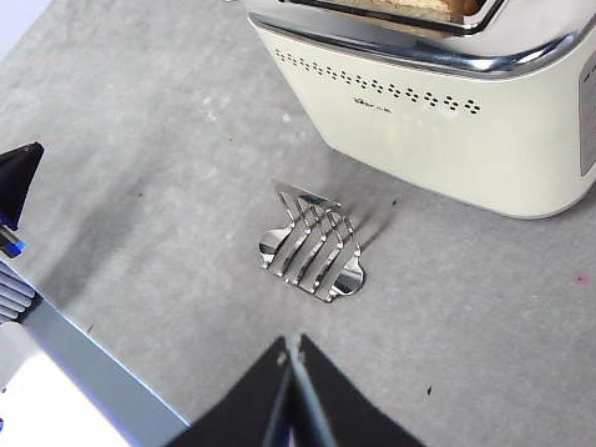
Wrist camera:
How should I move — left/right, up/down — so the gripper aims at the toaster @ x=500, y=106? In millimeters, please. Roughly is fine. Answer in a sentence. The in-plane displacement between the gripper axis and the toaster amounts to 116 millimetres right and 28 millimetres up.
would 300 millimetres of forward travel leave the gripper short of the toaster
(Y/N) N
